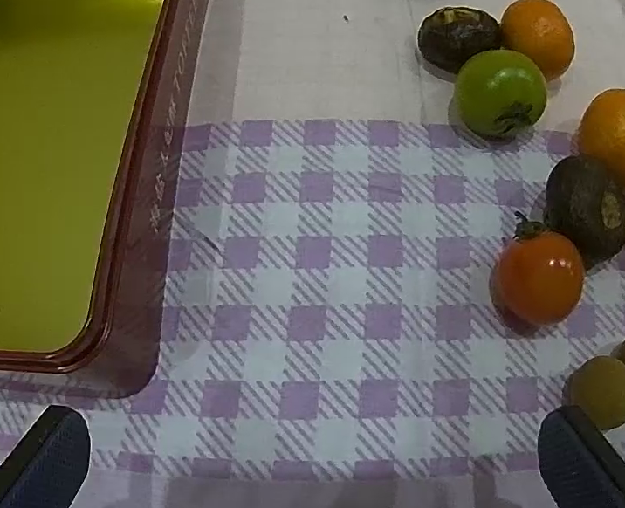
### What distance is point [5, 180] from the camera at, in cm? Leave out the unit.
20.4

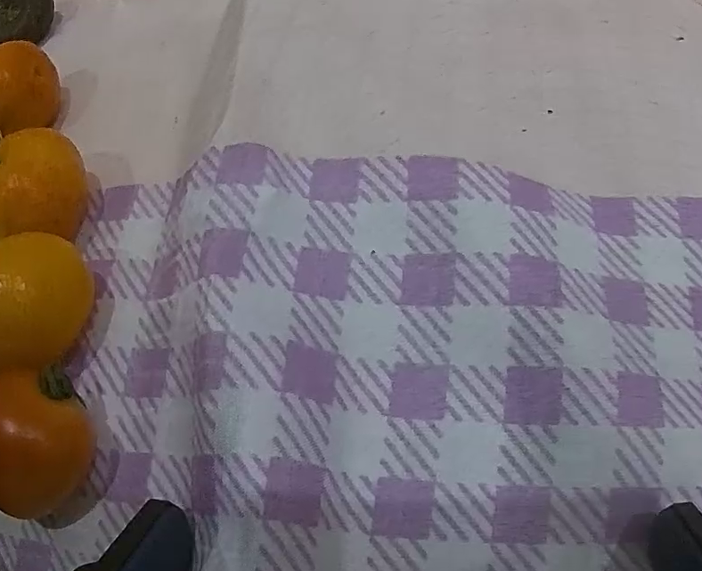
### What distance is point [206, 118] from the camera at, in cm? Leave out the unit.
15.6

